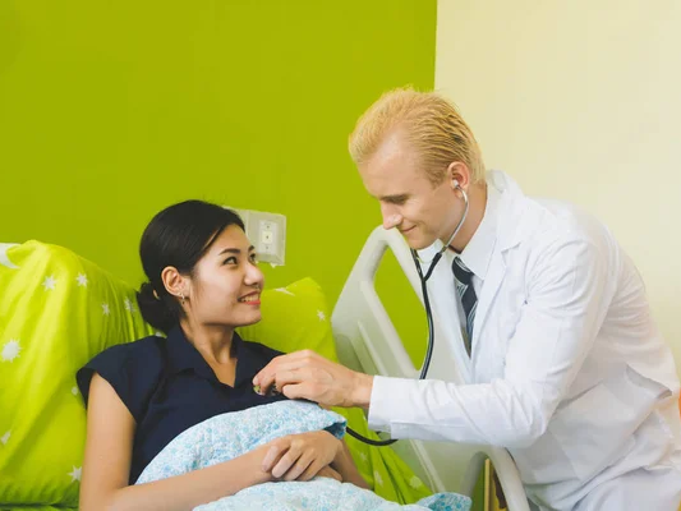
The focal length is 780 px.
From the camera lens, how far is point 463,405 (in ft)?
4.25

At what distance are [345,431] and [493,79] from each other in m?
1.59

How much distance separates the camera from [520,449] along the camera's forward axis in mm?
1529

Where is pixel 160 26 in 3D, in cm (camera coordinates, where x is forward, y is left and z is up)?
(208, 48, 61)

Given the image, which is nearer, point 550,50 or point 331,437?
point 331,437

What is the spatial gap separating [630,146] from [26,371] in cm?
167

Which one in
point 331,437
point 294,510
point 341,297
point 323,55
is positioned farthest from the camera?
point 323,55

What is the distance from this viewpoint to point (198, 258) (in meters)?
1.57

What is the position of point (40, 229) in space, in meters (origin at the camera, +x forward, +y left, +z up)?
(1.85, 0.70, 0.06)

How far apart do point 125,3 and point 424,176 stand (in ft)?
3.42

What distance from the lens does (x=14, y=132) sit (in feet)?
5.97

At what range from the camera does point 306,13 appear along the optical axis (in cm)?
243

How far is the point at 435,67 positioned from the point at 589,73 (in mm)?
675

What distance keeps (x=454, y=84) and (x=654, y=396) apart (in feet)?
5.28

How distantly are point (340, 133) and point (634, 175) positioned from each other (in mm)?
896

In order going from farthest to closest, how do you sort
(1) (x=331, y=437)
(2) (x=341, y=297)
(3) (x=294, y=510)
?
(2) (x=341, y=297) → (1) (x=331, y=437) → (3) (x=294, y=510)

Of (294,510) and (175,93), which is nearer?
(294,510)

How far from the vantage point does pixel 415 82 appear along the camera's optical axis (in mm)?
2778

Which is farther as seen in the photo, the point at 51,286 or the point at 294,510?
the point at 51,286

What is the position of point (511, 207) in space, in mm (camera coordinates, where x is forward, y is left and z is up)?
(1505, -332, 93)

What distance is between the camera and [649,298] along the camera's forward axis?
2.09 m

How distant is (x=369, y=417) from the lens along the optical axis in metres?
1.31

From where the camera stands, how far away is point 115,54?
2.00 m
